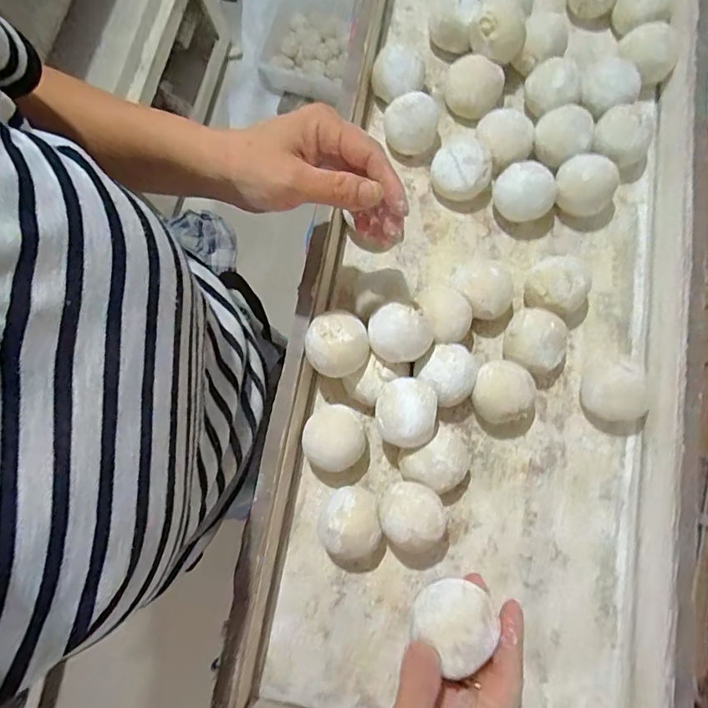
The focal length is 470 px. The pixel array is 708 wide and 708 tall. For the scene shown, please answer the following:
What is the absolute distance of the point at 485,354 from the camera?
0.441m

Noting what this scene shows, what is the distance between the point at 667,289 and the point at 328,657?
43.0 cm

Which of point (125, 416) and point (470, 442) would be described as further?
point (470, 442)

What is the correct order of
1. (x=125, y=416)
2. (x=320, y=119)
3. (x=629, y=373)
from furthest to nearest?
(x=629, y=373)
(x=320, y=119)
(x=125, y=416)

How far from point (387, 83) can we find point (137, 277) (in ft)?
1.137

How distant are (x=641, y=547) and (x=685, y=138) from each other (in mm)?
364

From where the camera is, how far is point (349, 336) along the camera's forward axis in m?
0.378

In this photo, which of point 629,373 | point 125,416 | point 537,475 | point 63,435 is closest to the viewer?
point 63,435

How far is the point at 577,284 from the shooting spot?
404 millimetres

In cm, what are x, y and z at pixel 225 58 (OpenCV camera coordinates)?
(-42.8, -97.7, 157.4)

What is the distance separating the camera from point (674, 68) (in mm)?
460

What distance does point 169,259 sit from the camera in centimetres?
26.8

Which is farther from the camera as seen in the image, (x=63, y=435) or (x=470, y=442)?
(x=470, y=442)

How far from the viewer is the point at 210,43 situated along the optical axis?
4.950 ft

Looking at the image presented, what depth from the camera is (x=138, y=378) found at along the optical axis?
0.238 meters

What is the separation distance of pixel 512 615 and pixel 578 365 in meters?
0.229

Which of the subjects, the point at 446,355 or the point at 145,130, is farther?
the point at 446,355

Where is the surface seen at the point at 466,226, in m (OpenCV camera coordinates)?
(0.112, -0.126, 0.471)

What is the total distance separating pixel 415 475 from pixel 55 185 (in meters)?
0.311

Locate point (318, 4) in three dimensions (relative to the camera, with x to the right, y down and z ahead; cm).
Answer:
(-10.8, -106.6, 145.3)

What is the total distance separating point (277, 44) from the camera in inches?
57.83

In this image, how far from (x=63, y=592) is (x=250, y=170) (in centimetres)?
24.8

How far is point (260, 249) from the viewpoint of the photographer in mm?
800
